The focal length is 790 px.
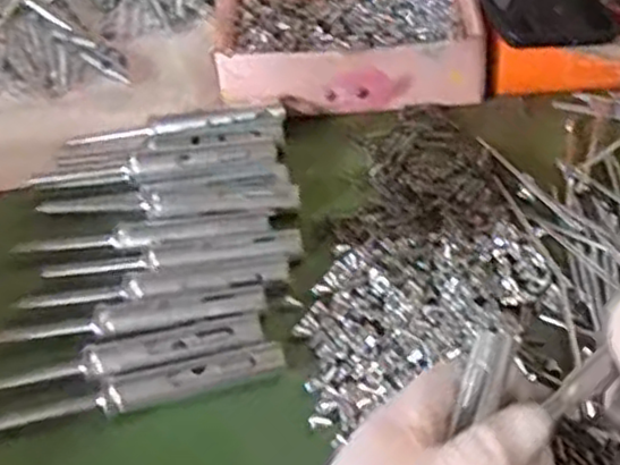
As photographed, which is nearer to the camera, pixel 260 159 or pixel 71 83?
pixel 260 159

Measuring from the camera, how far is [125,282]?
44.8cm

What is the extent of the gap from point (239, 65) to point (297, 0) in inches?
4.37

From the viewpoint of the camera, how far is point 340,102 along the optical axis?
0.523 meters

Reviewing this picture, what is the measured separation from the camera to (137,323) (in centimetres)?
43.2

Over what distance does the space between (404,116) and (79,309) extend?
22.8 centimetres

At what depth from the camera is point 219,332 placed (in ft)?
1.370

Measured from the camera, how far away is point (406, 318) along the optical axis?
1.358ft

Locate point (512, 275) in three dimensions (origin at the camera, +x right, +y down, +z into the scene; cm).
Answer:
(11.2, 2.4, 42.3)

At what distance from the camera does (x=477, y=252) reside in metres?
0.435

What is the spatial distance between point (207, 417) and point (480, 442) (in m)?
0.158

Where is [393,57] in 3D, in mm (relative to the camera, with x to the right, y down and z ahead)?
(53, -110, 486)

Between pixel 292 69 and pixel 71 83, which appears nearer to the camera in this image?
pixel 292 69

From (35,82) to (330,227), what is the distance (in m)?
0.266

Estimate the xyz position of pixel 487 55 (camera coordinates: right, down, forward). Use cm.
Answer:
(11.7, -11.7, 50.2)

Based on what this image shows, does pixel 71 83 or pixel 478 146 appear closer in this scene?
pixel 478 146

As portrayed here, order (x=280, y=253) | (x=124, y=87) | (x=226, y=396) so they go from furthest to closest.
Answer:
(x=124, y=87) > (x=280, y=253) > (x=226, y=396)

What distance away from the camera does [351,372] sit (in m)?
0.400

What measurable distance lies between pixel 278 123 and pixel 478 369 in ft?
0.822

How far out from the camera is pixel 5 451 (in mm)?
403

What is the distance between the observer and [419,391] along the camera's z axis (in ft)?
1.068

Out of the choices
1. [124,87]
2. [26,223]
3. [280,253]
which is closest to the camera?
[280,253]

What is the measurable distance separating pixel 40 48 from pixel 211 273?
0.281 m
